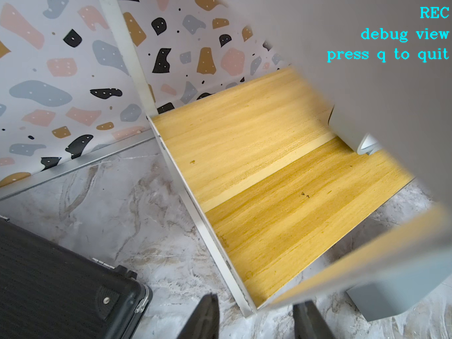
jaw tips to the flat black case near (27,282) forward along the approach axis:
101 millimeters
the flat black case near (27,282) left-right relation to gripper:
Left
